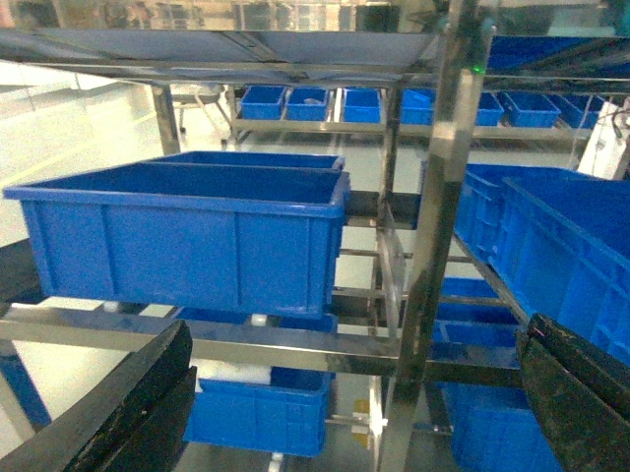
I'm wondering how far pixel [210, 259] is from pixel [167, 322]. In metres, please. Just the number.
0.113
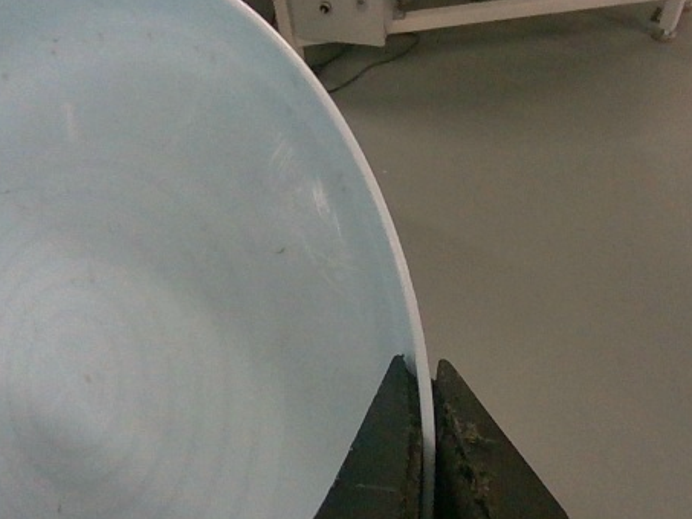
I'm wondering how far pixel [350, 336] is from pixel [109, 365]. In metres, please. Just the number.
0.060
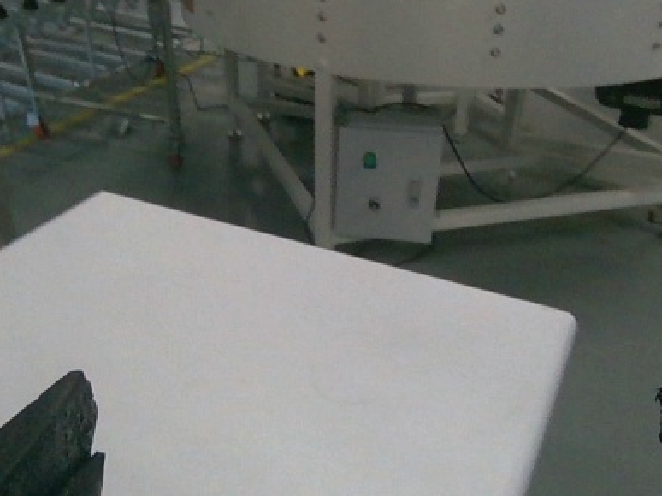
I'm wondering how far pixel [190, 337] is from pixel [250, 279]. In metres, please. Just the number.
0.088
